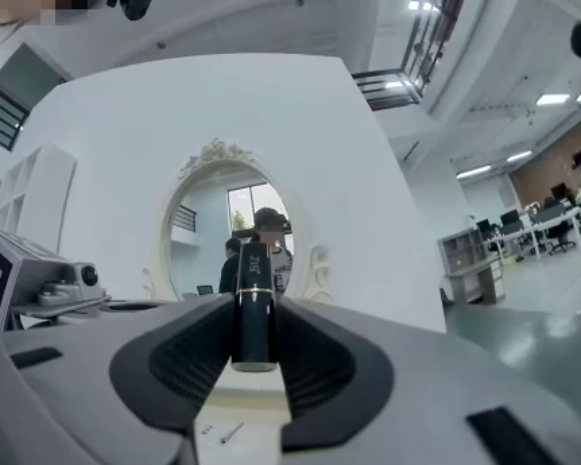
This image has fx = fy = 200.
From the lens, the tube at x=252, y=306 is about 0.115 m away.
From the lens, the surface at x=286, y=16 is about 2.547 m away.
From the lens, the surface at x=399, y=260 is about 0.598 m away.
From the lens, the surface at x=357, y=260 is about 0.603 m away.
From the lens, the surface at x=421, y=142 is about 2.493 m away.
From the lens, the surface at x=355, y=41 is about 2.904 m away.
